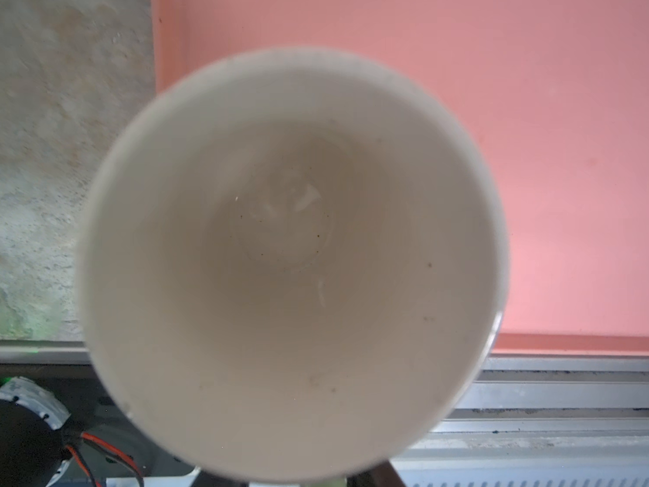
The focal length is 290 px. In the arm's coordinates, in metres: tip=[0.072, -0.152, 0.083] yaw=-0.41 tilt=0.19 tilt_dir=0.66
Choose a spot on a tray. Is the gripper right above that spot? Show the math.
Tray: at (580, 74)
Where the gripper would land: (281, 308)
Error right in the picture ~ 0.152 m
Error up in the picture ~ 0.117 m
Picture right, in the arm's axes = (cos(yaw), sin(yaw)) = (cos(-0.41), sin(-0.41)) = (0.917, -0.399)
Picture up, in the arm's axes = (-sin(yaw), cos(yaw)) = (0.399, 0.917)
Move = error right * picture right + error up * picture up = 0.152 * (0.917, -0.399) + 0.117 * (0.399, 0.917) = (0.186, 0.047) m
New position = tip + move = (0.072, -0.152) + (0.186, 0.047) = (0.258, -0.105) m
Distance to move = sqrt(0.186**2 + 0.047**2) = 0.192 m
Lined up (within 0.02 m)? 0.192 >= 0.02, so no
